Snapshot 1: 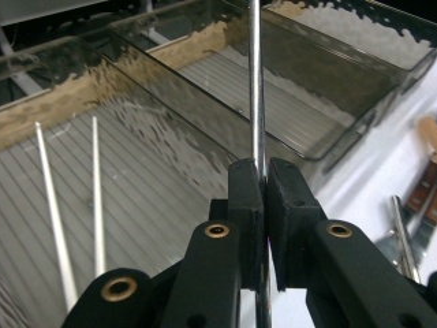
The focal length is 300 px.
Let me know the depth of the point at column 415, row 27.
15.1in

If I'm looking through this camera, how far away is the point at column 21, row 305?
8.1in

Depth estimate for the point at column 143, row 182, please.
10.8in

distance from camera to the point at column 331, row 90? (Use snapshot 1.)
13.5in

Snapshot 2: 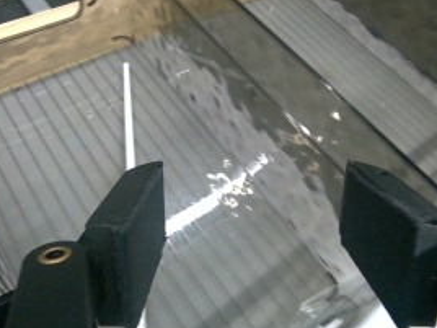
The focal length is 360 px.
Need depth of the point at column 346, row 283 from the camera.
8.5in

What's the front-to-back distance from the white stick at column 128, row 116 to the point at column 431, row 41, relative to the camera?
1.6in

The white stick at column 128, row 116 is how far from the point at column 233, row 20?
3.9in

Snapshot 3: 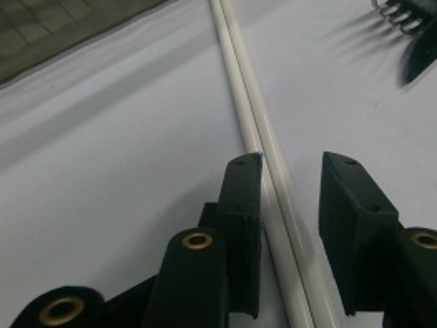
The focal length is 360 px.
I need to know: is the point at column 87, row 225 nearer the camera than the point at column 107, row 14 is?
yes

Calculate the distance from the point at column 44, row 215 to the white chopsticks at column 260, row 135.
3.1in

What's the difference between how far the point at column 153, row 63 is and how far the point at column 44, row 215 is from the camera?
1.1in

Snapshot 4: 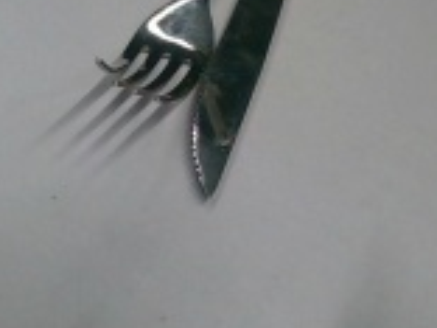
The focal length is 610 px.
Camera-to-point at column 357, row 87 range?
7.6in

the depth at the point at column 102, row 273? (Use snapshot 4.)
5.3in

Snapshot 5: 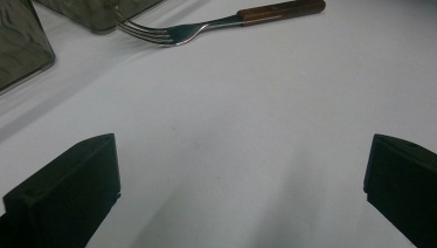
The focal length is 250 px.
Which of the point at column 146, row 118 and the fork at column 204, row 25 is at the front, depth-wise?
the point at column 146, row 118

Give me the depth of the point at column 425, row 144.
6.6in

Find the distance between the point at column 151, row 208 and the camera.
4.8in

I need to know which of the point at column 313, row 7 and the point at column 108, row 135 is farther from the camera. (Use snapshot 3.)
the point at column 313, row 7

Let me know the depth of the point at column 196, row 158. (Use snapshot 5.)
5.5in

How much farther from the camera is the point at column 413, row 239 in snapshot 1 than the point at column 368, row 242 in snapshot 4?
3.5in

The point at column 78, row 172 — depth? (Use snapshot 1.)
10.9in

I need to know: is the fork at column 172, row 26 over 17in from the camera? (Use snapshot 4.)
no

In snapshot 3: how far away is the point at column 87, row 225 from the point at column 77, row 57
2.8in

